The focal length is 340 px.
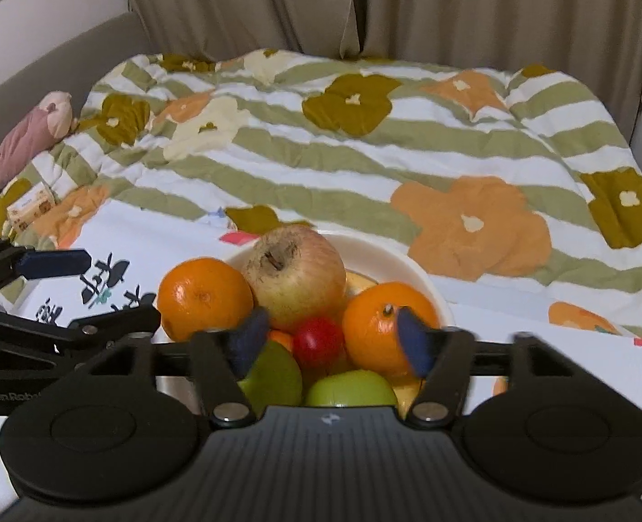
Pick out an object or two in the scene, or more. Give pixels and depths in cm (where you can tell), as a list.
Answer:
- small red fruit [318,340]: 19.8 cm
- pink soft toy [34,136]
- white bowl [415,267]: 23.5 cm
- russet apple [295,273]: 20.6 cm
- small box [28,206]

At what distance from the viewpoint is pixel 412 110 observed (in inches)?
26.30

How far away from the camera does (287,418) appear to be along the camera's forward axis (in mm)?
59

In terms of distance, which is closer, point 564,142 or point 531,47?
point 564,142

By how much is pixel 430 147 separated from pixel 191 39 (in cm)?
128.6

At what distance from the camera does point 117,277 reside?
31.5 centimetres

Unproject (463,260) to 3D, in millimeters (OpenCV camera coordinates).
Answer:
(215, 2, 481)

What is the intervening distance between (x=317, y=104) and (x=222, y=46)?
817mm

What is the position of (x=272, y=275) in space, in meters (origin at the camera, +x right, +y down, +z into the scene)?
(-0.030, 0.009, 0.212)

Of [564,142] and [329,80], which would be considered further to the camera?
[329,80]

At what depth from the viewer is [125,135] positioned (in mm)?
899

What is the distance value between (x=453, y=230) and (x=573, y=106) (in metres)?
0.540

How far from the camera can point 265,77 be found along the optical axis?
105.3 cm

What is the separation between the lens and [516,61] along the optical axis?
85.5 cm

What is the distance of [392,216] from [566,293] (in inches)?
12.31

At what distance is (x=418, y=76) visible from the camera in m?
0.898

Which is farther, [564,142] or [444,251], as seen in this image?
[564,142]

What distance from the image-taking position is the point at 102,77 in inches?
41.26
